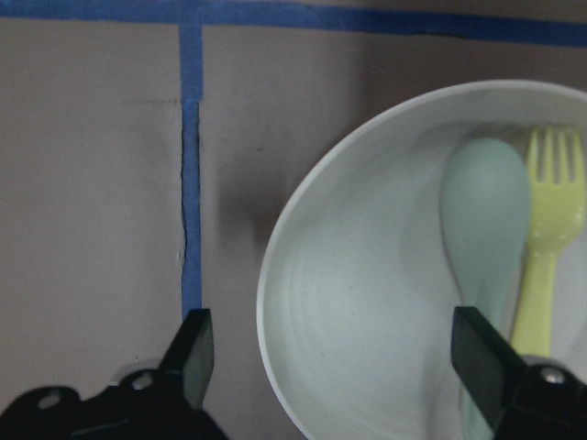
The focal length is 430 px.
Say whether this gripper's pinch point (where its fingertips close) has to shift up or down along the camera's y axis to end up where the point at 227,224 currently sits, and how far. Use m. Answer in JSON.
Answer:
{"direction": "up", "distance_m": 0.036}

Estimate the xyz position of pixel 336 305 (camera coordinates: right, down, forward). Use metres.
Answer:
(0.018, 0.045, 0.220)

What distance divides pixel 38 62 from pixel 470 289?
230 millimetres

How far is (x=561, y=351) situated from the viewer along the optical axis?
0.757 feet

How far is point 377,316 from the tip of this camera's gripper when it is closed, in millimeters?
70

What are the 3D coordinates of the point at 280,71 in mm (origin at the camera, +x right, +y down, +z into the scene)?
(-9, -65, 190)

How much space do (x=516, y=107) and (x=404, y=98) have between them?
4.7cm

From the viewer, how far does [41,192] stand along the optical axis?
205 millimetres

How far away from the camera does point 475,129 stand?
0.644 feet

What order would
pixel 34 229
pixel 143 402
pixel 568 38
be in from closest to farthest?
pixel 143 402
pixel 568 38
pixel 34 229

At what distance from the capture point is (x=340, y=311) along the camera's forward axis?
0.726 feet

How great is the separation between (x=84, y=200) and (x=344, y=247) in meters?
0.128

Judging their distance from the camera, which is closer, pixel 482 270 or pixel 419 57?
pixel 419 57

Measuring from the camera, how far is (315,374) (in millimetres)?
230

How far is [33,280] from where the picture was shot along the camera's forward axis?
0.217m

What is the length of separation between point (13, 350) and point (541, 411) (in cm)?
24.9

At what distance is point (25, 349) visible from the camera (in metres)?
0.228

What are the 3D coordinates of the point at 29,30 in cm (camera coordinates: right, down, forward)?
(-11.8, -8.2, 18.5)

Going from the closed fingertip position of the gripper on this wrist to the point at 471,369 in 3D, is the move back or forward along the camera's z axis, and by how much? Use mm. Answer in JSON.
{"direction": "back", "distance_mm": 26}

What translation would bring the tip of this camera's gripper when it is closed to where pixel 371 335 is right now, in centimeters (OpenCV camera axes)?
(2.5, 2.2, 6.6)

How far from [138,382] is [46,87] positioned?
154 mm

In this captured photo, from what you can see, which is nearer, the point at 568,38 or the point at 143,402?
the point at 143,402

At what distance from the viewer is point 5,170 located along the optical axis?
0.662ft

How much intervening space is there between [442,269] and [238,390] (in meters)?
0.127

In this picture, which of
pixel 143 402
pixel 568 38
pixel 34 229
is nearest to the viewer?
pixel 143 402

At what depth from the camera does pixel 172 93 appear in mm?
193
